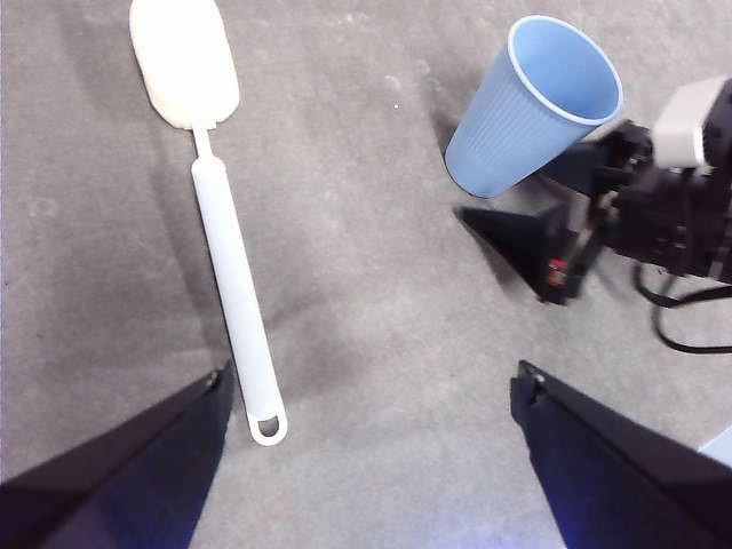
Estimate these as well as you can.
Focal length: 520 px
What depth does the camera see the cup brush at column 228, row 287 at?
28.7cm
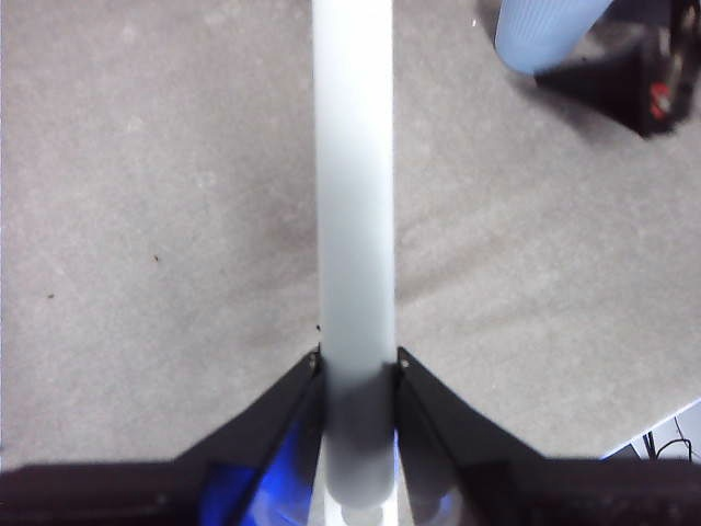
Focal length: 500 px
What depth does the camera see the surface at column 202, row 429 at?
31.5cm
